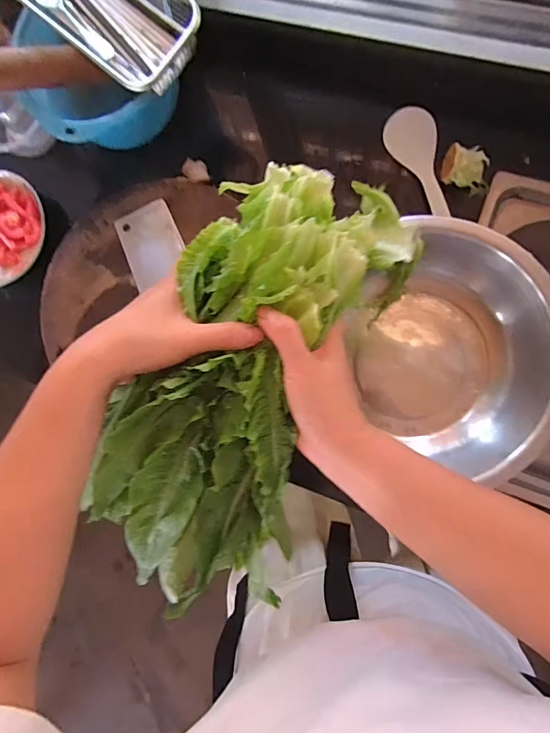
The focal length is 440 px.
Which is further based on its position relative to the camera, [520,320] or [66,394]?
[520,320]

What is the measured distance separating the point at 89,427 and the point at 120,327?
75 mm

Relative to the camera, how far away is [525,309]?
50.6cm

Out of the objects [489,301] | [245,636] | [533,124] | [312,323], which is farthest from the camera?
[533,124]

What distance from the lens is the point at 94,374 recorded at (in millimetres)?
302

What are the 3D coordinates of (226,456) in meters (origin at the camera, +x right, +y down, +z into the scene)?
(-0.039, 0.072, 0.345)

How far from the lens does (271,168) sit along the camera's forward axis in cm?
36.1

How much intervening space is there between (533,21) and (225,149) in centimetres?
45.6

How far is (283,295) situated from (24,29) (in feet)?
1.922

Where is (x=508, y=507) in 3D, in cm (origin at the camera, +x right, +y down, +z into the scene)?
(15.7, 9.5, 28.9)

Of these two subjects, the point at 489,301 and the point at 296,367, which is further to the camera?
the point at 489,301

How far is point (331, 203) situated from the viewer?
342mm

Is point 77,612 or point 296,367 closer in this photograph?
point 296,367

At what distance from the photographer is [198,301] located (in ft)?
1.133

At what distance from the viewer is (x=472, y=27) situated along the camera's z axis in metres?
0.543

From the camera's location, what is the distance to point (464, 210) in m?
0.583

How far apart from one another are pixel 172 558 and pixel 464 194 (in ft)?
1.841

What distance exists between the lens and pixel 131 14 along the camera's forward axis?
55.6 cm

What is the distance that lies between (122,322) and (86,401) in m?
0.063

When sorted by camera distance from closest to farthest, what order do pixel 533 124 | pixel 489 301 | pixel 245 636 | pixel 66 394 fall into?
pixel 66 394
pixel 245 636
pixel 489 301
pixel 533 124

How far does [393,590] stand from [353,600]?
0.158 ft

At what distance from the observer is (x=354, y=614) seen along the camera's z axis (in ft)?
1.360

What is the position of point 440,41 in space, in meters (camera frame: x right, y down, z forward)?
(0.207, -0.405, 0.567)
